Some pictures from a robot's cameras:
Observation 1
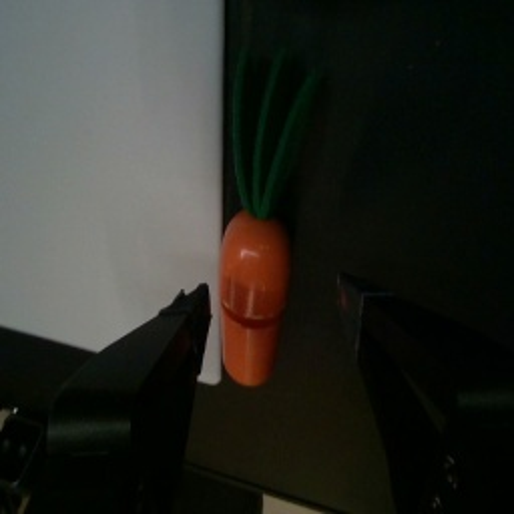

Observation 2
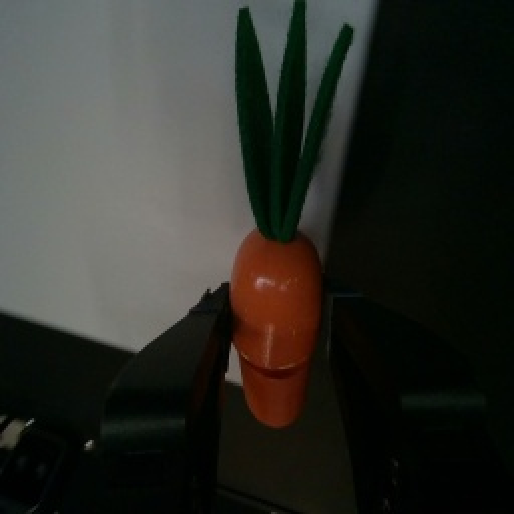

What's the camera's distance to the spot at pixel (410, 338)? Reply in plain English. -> 87 mm from the camera.
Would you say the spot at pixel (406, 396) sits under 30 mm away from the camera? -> No.
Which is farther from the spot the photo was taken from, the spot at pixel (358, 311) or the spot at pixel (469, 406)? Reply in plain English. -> The spot at pixel (358, 311), it's more distant.
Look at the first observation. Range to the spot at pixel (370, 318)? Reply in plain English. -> Estimated at 112 mm.
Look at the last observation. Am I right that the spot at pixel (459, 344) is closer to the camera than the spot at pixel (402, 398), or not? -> No.
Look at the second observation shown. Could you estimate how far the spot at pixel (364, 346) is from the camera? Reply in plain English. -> About 90 mm from the camera.
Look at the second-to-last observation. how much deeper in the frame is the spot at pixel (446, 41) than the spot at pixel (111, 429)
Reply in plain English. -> Roughly 53 mm farther from the camera.
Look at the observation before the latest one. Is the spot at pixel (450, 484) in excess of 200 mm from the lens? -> No.
